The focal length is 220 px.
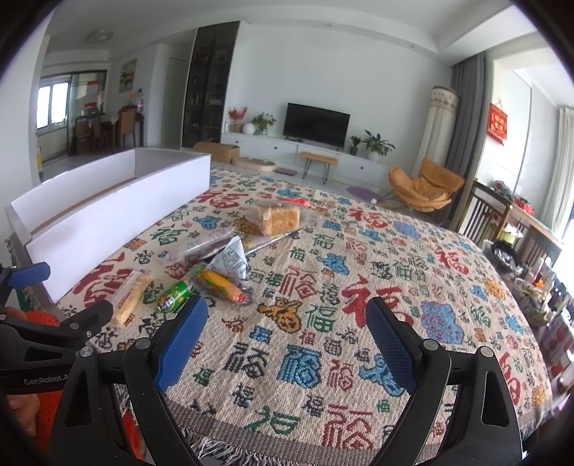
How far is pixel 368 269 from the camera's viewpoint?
0.377m

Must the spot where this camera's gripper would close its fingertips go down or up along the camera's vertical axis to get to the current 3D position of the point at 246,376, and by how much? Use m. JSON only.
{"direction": "down", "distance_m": 0.101}

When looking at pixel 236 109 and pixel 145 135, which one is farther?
pixel 145 135

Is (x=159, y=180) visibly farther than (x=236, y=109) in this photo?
No

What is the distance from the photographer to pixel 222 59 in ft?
7.924

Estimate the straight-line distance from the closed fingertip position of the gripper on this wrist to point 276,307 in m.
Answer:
0.153

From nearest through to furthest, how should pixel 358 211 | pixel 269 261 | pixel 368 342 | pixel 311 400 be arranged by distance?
pixel 311 400 < pixel 368 342 < pixel 269 261 < pixel 358 211

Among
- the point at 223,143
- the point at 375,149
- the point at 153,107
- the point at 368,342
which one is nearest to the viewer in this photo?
the point at 368,342

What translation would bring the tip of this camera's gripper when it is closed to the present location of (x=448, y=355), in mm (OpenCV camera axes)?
(61, 8, -72)

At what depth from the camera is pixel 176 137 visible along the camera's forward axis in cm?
361.7

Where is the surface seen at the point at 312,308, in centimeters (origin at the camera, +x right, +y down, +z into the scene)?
(3.8, 9.4, 28.3)

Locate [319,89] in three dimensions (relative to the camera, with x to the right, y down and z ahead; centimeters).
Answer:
(47.9, -200.9, 250.2)

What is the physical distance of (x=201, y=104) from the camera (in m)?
2.845

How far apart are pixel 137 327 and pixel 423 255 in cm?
56.6

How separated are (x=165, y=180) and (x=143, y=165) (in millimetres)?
303

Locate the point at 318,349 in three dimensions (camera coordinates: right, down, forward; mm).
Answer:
(39, 127, 227)

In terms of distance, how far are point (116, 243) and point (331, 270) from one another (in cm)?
36.9

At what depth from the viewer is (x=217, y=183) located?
2.094 feet

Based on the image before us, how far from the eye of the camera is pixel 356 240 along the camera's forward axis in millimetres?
462

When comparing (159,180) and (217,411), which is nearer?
(217,411)

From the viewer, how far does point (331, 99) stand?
252.3 centimetres

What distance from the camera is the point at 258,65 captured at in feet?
8.193

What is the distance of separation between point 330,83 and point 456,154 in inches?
73.26

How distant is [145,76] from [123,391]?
16.361 feet

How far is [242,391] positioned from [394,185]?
81.91 inches

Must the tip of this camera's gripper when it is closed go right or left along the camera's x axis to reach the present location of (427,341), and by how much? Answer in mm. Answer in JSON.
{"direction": "right", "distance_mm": 56}

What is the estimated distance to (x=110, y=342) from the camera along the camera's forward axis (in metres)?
0.170
